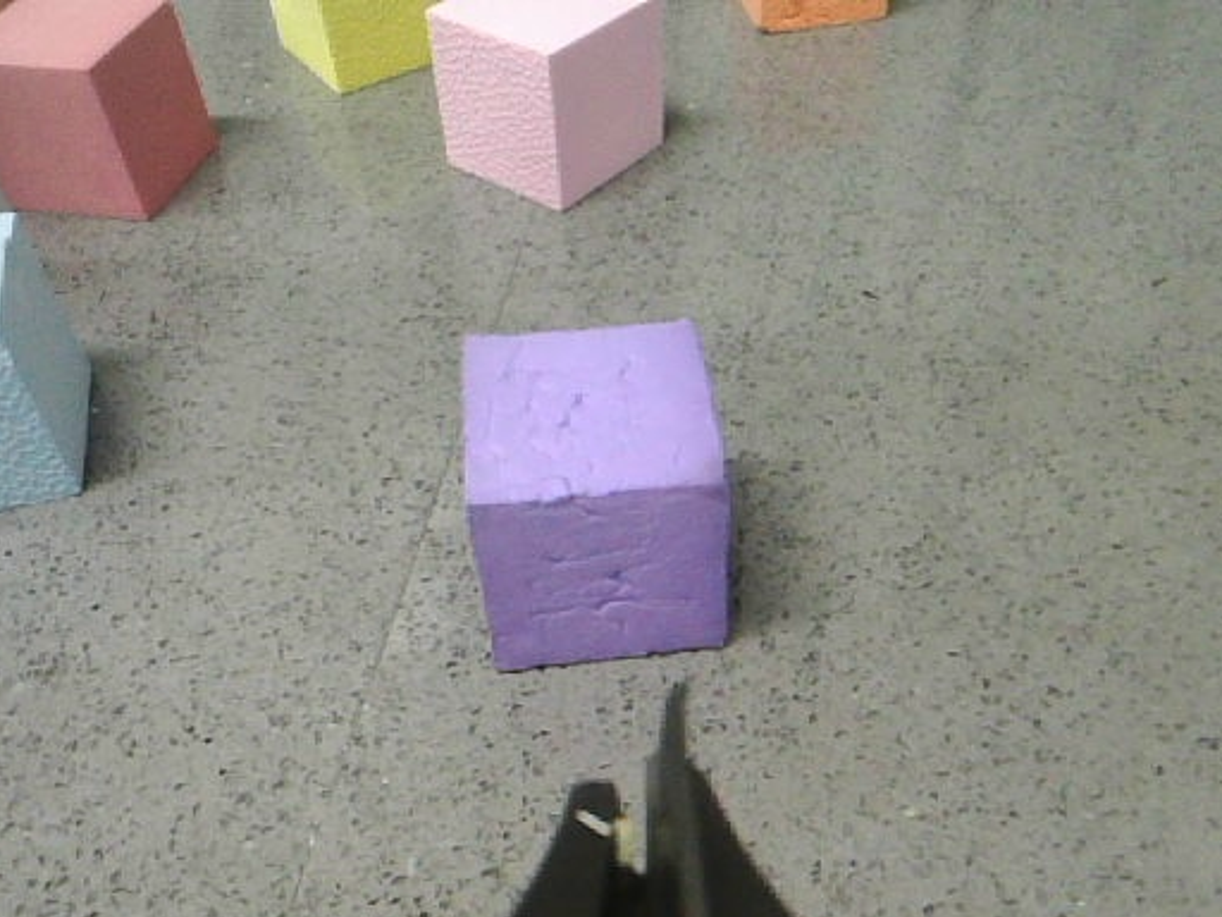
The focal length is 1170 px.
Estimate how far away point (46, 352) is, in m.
0.344
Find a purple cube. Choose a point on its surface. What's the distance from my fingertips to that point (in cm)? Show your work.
Where the fingertips would meet: pixel (650, 868), depth: about 11.7 cm
Purple cube: pixel (593, 440), depth: about 26.4 cm
Forward = object depth - fingertip depth = 26.4 - 11.7 = 14.7 cm
Right of the fingertips: about -0.9 cm
Down from the fingertips: about -5.6 cm
Total distance = sqrt(forward^2 + right^2 + down^2) = sqrt(14.7^2 + (-0.9)^2 + (-5.6)^2) = 15.8 cm
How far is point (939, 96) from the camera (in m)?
0.485
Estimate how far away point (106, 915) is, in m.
0.256
